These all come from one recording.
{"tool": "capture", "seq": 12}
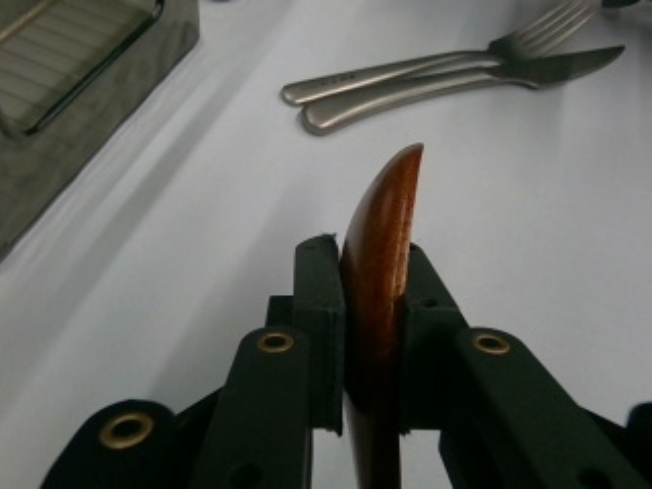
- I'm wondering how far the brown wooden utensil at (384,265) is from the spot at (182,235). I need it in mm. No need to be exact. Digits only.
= 102
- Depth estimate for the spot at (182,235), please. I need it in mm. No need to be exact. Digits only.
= 162
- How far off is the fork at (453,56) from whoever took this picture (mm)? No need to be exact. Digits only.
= 240
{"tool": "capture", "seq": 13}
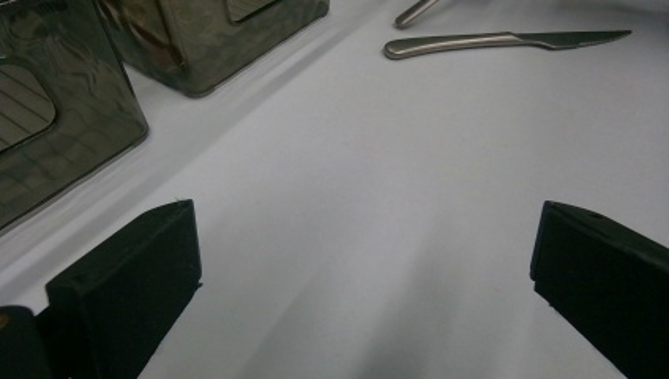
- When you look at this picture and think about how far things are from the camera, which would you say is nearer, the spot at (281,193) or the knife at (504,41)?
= spot at (281,193)
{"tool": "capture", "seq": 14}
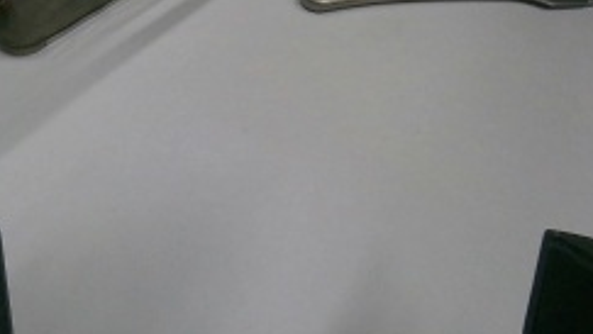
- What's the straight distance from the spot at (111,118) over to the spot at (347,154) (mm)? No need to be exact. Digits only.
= 88
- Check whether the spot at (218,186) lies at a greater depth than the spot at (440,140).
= Nope.
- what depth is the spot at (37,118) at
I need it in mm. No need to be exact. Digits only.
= 181
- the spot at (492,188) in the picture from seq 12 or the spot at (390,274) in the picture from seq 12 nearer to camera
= spot at (390,274) in the picture from seq 12
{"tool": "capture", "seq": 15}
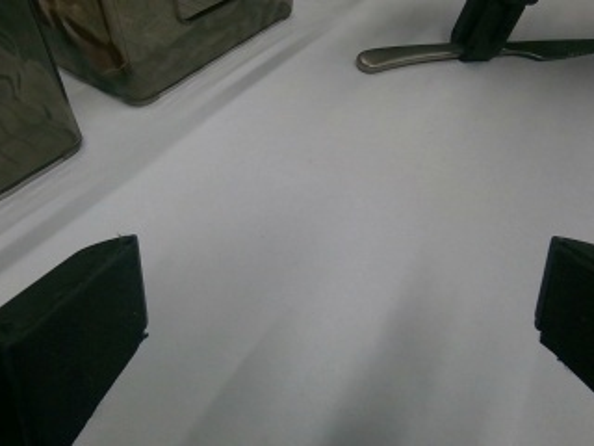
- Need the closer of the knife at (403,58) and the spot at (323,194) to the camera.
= spot at (323,194)
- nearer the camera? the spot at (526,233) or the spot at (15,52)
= spot at (15,52)
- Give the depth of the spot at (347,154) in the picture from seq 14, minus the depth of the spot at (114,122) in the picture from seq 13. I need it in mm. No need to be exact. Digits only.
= 38
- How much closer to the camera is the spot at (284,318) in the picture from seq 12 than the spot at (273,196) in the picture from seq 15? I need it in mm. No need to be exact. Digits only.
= 95
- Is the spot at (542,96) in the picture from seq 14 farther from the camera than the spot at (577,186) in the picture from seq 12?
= Yep.
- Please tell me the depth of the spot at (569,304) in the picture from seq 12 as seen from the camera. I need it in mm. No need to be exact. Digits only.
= 180
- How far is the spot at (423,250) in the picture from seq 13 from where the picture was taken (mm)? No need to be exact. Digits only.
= 153
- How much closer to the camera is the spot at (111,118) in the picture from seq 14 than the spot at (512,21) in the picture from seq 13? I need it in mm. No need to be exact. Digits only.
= 109
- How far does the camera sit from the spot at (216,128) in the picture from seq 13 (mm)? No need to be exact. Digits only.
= 191
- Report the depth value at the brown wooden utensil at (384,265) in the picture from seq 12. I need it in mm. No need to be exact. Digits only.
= 83
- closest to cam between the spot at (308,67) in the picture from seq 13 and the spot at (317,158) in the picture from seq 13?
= spot at (317,158) in the picture from seq 13
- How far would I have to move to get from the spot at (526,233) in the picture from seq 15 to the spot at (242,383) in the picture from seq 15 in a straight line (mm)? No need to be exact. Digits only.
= 140
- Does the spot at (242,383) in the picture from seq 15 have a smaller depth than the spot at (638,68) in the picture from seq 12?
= Yep.
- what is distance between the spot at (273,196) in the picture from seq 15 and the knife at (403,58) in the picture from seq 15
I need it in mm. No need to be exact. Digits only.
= 148
